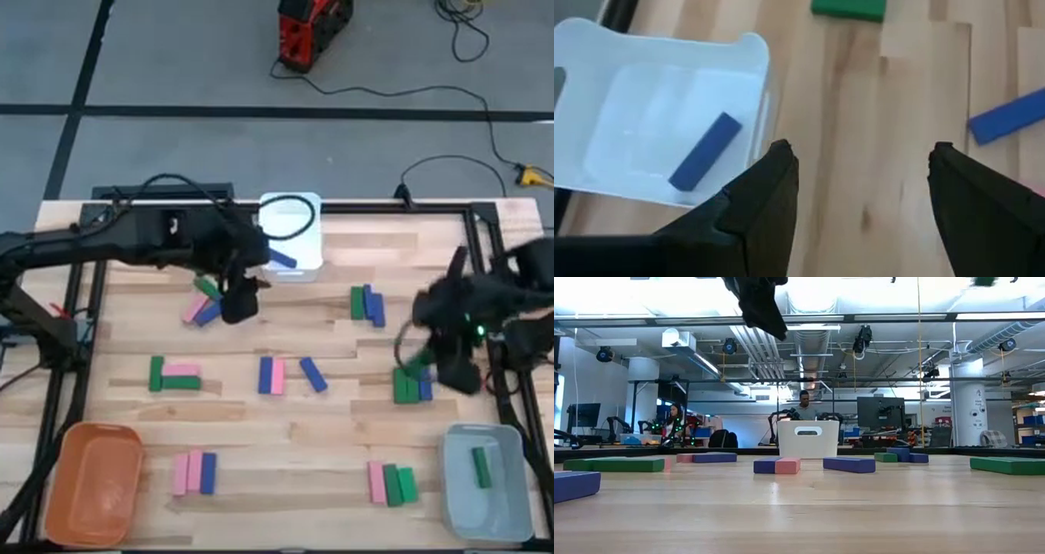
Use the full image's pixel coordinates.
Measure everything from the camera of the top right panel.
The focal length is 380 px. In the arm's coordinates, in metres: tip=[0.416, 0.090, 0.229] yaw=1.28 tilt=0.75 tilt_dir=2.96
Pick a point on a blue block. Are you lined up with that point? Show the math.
Blue block: at (706, 151)
Going straight down, the gripper lands at: (870, 218)
Gap right in the image ≈ -0.139 m
Gap up in the image ≈ 0.054 m
Image right, in the arm's axes = (cos(yaw), sin(yaw)) = (cos(1.28), sin(1.28)) = (0.287, 0.958)
Image up, in the arm's axes = (-sin(yaw), cos(yaw)) = (-0.958, 0.287)
Move = gap right × image right + gap up × image up = -0.139 × (0.287, 0.958) + 0.054 × (-0.958, 0.287) = (-0.092, -0.118) m
Target = tip + move = (0.416, 0.090) + (-0.092, -0.118) = (0.324, -0.028) m
Length of the move = √((-0.092)² + (-0.118)²) = 0.150 m
Lined up (within 0.02 m)? 0.150 ≥ 0.02, so no
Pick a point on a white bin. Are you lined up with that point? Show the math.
White bin: at (628, 117)
Going straight down, the gripper lands at: (870, 218)
Gap right in the image ≈ -0.232 m
Gap up in the image ≈ 0.094 m
Image right, in the arm's axes = (cos(yaw), sin(yaw)) = (cos(1.28), sin(1.28)) = (0.287, 0.958)
Image up, in the arm's axes = (-sin(yaw), cos(yaw)) = (-0.958, 0.287)
Move = gap right × image right + gap up × image up = -0.232 × (0.287, 0.958) + 0.094 × (-0.958, 0.287) = (-0.157, -0.195) m
Target = tip + move = (0.416, 0.090) + (-0.157, -0.195) = (0.259, -0.105) m
Length of the move = √((-0.157)² + (-0.195)²) = 0.250 m
Lined up (within 0.02 m)? 0.250 ≥ 0.02, so no
